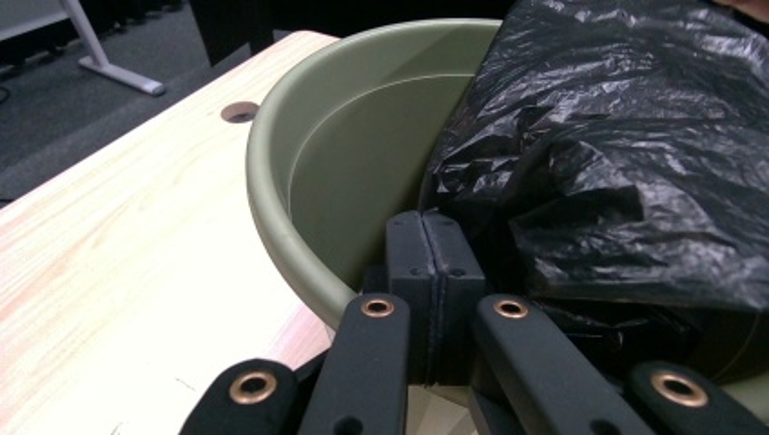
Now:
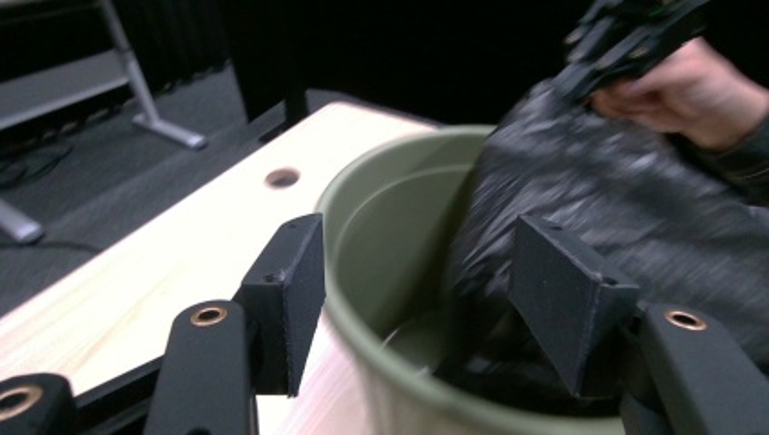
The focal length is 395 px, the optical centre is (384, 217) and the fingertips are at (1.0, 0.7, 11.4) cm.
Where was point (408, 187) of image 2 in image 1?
[391, 98]
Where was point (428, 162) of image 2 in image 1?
[417, 64]
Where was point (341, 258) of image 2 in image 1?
[298, 180]
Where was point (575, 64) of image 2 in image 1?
out of view
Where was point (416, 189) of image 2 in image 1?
[401, 101]
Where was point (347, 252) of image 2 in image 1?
[306, 175]
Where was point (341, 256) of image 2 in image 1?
[301, 181]
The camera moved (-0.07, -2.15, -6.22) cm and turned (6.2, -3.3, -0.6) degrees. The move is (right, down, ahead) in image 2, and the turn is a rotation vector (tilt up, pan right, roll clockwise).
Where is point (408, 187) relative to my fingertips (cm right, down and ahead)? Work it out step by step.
Match in image 1: (391, 98)
Lens distortion: small
Corrected for the turn = (391, 98) rotated by (-6.2, 3.3, 0.6) degrees = (414, 143)
Parallax in y = 143 − 187 = -44 px
Pixels from centre = 143 − 217 = -74 px
Depth = (focal length × move down − pixels from centre × move ahead) ÷ parallax = (395 × (-2.15) − (-74) × (-6.22)) ÷ (-44) = (-849.25 − 460.28) ÷ (-44) = -1309.53 ÷ (-44) = 29.8 cm
Right of the camera = (x − centre x) × depth ÷ focal length = (408 − 384) × 29.8 ÷ 395 = 1.8 cm
Down from the camera = (y − centre y) × depth ÷ focal length = (187 − 217) × 29.8 ÷ 395 = -2.3 cm
Offset = (right, down, depth) − fingertips = (1.8, -2.3, 29.8) − (1.0, 0.7, 11.4) = (0.8, -3.0, 18.4) cm
If I closed now, would that point be between the fingertips? no
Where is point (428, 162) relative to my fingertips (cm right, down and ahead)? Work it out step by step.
Match in image 1: (417, 64)
Lens distortion: small
Corrected for the turn = (417, 64) rotated by (-6.2, 3.3, 0.6) degrees = (440, 111)
Parallax in y = 111 − 162 = -51 px
Pixels from centre = 111 − 217 = -106 px
Depth = (focal length × move down − pixels from centre × move ahead) ÷ parallax = (395 × (-2.15) − (-106) × (-6.22)) ÷ (-51) = (-849.25 − 659.32) ÷ (-51) = -1508.57 ÷ (-51) = 29.6 cm
Right of the camera = (x − centre x) × depth ÷ focal length = (428 − 384) × 29.6 ÷ 395 = 3.3 cm
Down from the camera = (y − centre y) × depth ÷ focal length = (162 − 217) × 29.6 ÷ 395 = -4.1 cm
Offset = (right, down, depth) − fingertips = (3.3, -4.1, 29.6) − (1.0, 0.7, 11.4) = (2.3, -4.8, 18.2) cm
If I closed now, would that point be between the fingertips? no
